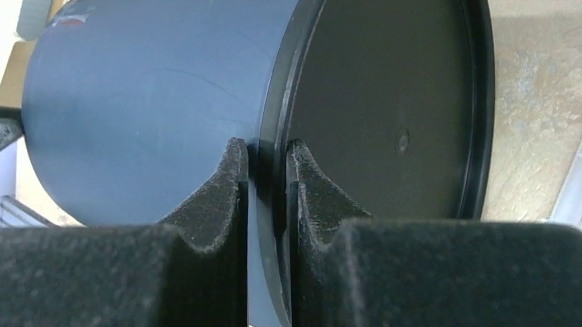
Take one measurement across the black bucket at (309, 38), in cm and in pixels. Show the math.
Actual span: about 29.0 cm
Opposite edges: (46, 189), (492, 69)
Span in pixels = sqrt((492 - 46)^2 + (189 - 69)^2) = 462 px
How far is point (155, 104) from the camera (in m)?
0.185
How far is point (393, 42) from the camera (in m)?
0.200
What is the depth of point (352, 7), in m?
0.175
